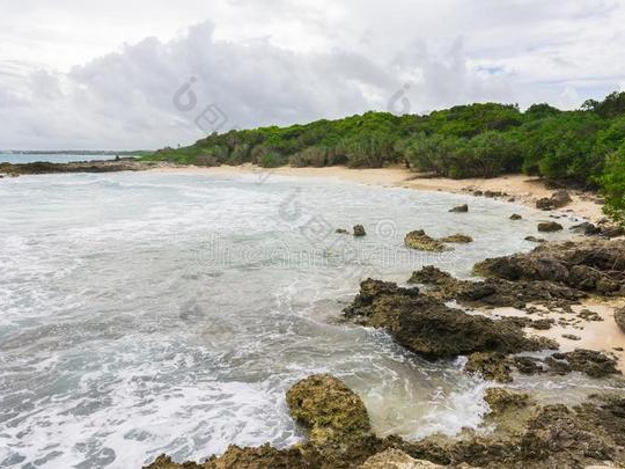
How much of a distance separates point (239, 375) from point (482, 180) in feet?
122

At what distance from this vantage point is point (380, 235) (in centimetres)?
2107

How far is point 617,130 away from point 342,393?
96.9 feet

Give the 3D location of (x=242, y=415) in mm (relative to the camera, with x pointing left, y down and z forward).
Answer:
(982, 2537, 7302)

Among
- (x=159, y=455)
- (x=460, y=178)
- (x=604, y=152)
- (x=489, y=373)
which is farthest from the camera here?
(x=460, y=178)

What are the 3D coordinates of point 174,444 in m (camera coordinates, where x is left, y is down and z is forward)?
(1.76, 2.67, 6.64)

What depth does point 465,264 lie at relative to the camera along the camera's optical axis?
15442 millimetres

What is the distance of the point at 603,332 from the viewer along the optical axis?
949 cm

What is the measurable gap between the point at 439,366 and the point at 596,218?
1850cm

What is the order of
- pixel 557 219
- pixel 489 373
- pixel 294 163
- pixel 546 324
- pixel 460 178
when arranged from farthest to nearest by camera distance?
pixel 294 163, pixel 460 178, pixel 557 219, pixel 546 324, pixel 489 373

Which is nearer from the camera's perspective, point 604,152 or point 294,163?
point 604,152

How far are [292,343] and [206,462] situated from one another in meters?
4.33

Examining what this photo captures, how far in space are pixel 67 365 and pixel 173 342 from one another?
1.83 meters

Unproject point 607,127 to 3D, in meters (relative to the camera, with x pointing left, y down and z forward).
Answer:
(-19.91, -7.20, 34.40)

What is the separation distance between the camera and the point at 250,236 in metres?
21.3

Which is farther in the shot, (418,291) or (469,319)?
(418,291)

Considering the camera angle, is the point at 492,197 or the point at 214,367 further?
the point at 492,197

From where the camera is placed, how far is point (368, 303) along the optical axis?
11.4m

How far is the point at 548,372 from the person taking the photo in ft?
26.7

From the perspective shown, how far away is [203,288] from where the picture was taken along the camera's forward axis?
44.5 ft

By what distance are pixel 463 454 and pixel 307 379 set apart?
2.42m

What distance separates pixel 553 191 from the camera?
110ft

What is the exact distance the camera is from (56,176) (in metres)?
67.4
